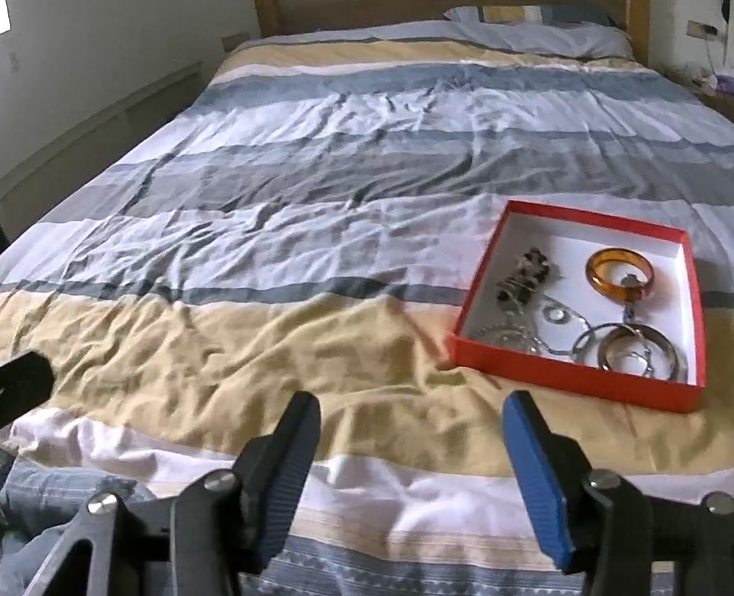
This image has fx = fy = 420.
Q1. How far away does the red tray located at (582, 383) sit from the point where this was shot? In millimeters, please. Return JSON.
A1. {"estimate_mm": 276}

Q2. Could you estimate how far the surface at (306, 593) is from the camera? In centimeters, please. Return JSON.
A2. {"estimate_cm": 20.5}

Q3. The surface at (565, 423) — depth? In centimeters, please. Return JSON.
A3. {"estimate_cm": 26.7}

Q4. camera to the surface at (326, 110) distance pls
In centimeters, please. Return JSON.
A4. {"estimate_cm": 90.2}

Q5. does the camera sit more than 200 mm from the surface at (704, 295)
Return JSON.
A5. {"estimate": true}

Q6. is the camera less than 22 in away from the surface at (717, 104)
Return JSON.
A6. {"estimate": false}

